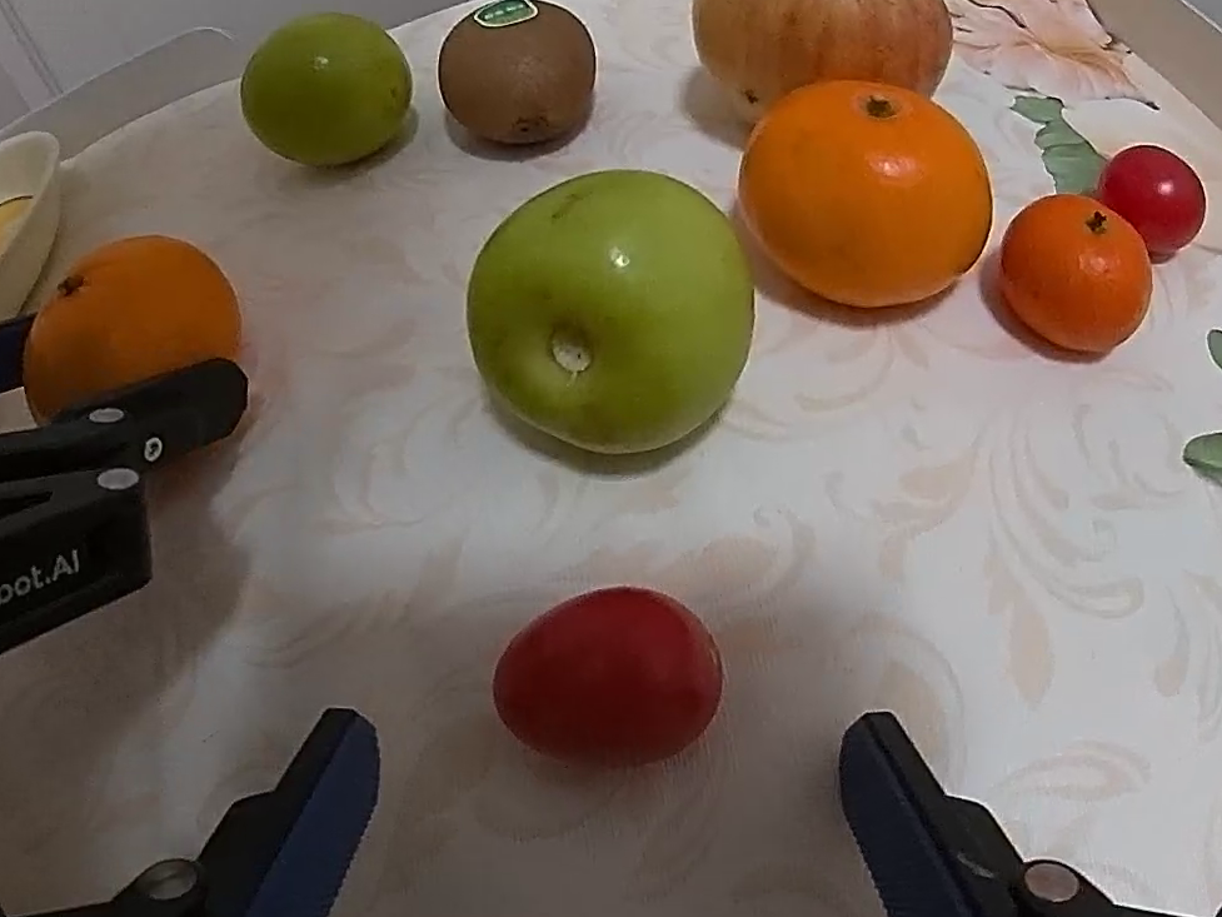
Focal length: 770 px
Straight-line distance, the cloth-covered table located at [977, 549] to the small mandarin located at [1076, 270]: 65 mm.
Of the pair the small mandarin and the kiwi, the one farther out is the kiwi.
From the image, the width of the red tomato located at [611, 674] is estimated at 34 mm.
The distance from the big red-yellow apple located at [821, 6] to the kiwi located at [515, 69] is 87 mm.
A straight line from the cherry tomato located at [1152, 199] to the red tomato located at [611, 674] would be 181 mm long.
